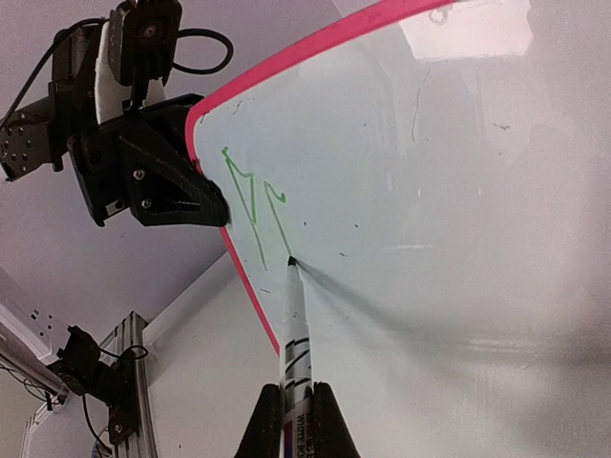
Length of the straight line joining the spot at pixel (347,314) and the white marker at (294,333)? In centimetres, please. 3.2 centimetres or so.
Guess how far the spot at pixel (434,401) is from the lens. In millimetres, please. Looks like 114 millimetres.
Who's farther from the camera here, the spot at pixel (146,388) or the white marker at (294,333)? That's the spot at pixel (146,388).
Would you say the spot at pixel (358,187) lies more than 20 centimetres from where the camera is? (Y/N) N
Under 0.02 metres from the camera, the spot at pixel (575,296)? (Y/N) N
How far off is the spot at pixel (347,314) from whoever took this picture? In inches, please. It's roughly 5.1 inches from the lens.
